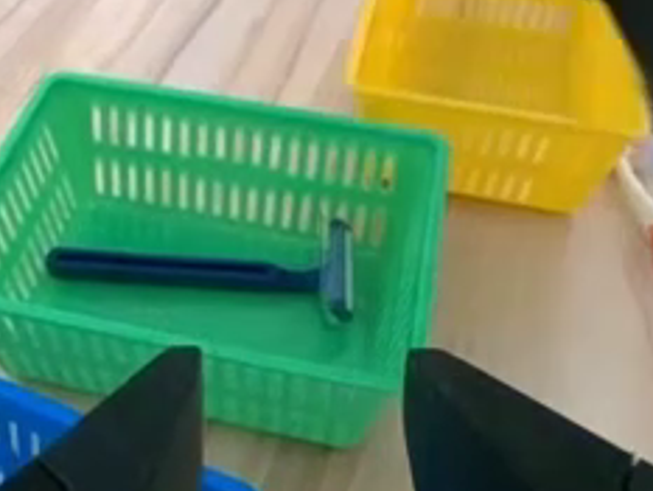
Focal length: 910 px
- the spot at pixel 37,430 distance from viewpoint: 0.237 meters
- the spot at pixel 374,54/the dark blue razor @ 205,273 farther from lens: The spot at pixel 374,54
- the spot at pixel 547,32 depth from viewpoint: 0.469 meters
- the dark blue razor @ 205,273 to the spot at pixel 587,102 straight line: 0.183 meters
- sensor-to-spot at pixel 503,326 distance: 0.345 meters
- Distance (the spot at pixel 374,54, the spot at pixel 556,141): 0.102 meters
- camera depth of the spot at pixel 587,102: 0.400 meters
